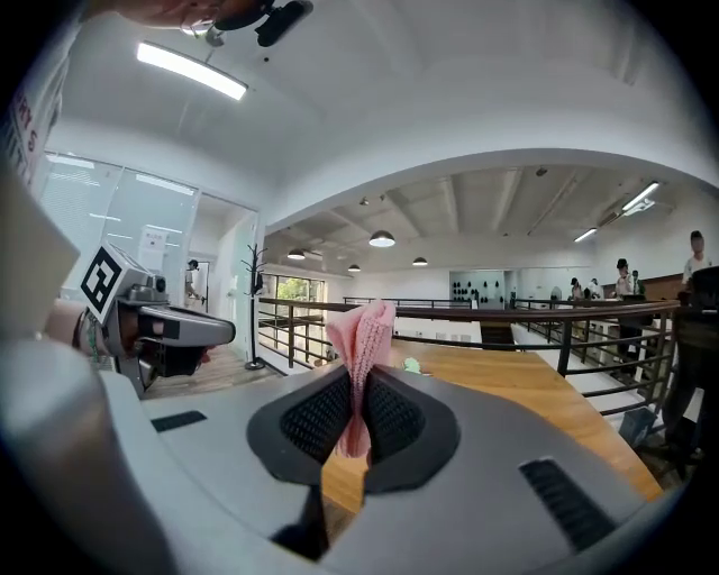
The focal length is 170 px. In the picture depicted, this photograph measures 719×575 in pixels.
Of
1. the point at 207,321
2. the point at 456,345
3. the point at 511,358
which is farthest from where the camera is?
the point at 456,345

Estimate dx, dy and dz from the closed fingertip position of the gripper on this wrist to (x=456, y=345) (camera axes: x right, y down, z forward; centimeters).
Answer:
(61.2, 34.2, 84.4)

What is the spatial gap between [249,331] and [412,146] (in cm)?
283.6

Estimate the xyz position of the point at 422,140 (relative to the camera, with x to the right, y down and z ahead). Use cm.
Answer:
(54.2, -122.6, 117.1)

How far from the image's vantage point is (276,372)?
6.373ft

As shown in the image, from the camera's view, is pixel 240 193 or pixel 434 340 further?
pixel 240 193

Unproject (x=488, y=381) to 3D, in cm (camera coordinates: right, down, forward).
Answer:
(47.3, 36.6, 49.0)

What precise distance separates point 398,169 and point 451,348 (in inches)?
55.83

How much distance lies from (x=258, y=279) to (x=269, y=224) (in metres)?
0.925

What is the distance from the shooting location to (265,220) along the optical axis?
2.361m

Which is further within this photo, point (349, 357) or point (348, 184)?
point (348, 184)

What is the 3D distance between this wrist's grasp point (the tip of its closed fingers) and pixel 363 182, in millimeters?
1678

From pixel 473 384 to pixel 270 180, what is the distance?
344.3cm

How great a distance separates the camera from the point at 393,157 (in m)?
1.311

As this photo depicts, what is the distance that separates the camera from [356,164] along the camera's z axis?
1.551 m

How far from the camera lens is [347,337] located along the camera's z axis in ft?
0.314

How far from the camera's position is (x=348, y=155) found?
164.5 centimetres

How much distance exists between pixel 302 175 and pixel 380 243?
178.4 cm

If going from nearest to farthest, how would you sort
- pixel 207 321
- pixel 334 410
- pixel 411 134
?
pixel 334 410, pixel 207 321, pixel 411 134

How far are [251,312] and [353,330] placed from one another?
2.490 metres

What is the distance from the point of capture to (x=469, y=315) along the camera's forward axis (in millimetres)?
958

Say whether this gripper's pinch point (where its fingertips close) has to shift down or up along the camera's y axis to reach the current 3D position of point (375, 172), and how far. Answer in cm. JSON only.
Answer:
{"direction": "up", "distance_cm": 106.3}

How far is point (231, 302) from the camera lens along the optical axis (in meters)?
2.535

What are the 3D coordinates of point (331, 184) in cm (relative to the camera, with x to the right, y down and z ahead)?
(-31.0, -107.6, 170.9)

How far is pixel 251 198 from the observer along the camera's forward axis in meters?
2.176

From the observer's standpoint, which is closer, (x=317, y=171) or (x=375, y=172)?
(x=375, y=172)

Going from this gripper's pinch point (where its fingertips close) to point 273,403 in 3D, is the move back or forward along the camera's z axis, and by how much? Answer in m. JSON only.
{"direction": "back", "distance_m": 0.051}
